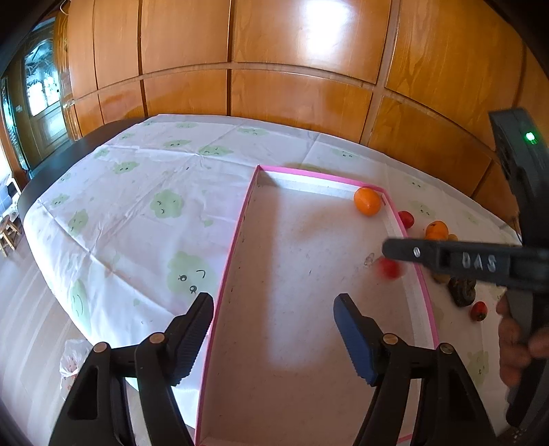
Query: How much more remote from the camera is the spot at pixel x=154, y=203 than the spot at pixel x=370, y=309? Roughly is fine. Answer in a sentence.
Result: Depth-wise, the spot at pixel x=154, y=203 exceeds the spot at pixel x=370, y=309 by 7cm.
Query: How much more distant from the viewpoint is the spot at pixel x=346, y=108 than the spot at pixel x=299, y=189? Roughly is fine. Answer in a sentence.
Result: With the spot at pixel x=299, y=189 set to zero depth, the spot at pixel x=346, y=108 sits at 13cm.
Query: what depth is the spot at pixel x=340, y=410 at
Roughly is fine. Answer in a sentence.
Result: As far as I can tell, the spot at pixel x=340, y=410 is 12cm from the camera.
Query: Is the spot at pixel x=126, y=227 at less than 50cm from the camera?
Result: yes
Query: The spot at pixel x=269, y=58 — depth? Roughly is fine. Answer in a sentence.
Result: The range from the camera to the spot at pixel x=269, y=58 is 37cm.
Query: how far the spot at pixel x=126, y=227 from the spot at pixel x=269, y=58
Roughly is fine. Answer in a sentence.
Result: distance from the spot at pixel x=126, y=227 to the spot at pixel x=269, y=58 is roughly 48cm
